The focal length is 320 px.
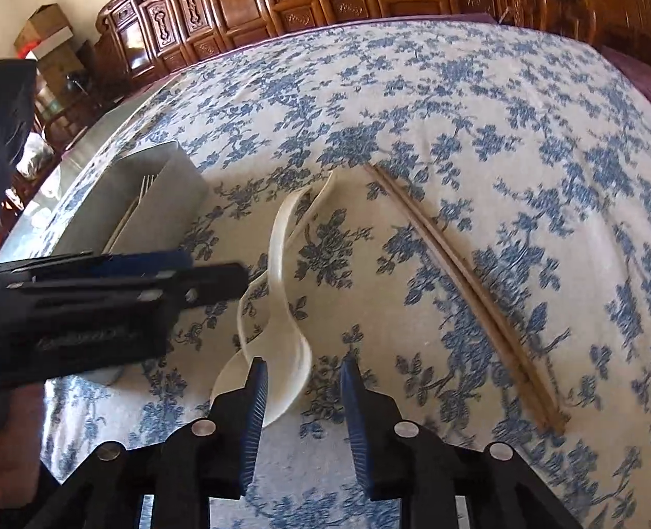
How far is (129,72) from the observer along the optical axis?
4.400 ft

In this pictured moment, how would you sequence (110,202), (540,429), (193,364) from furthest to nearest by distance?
1. (110,202)
2. (193,364)
3. (540,429)

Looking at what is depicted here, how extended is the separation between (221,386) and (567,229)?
0.232 metres

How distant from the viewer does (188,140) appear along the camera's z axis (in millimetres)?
360

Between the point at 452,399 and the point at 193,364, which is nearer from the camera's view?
the point at 452,399

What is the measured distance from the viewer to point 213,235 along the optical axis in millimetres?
235

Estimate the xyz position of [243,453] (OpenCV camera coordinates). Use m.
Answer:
(-0.019, 0.045, 0.065)

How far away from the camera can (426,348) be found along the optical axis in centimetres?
14.6

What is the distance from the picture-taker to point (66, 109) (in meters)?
1.184

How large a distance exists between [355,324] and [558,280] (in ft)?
0.396

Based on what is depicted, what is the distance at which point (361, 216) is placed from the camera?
8.08 inches

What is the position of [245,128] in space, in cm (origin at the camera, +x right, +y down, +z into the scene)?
(-8.8, -15.5, 32.7)

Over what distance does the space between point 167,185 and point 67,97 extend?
1.896 m

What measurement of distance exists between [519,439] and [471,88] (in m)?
0.316

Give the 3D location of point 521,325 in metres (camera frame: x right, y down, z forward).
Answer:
(0.101, 0.029, 0.138)

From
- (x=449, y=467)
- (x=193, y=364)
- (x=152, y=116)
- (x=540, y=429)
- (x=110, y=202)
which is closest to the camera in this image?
(x=449, y=467)

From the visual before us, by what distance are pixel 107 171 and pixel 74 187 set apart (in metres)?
0.303

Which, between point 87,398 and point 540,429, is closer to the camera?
point 540,429

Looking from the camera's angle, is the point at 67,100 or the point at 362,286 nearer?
the point at 362,286

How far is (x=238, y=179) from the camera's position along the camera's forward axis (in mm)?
268

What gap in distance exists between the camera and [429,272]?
0.555 ft

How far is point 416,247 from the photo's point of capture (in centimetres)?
18.1

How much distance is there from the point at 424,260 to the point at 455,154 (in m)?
0.103
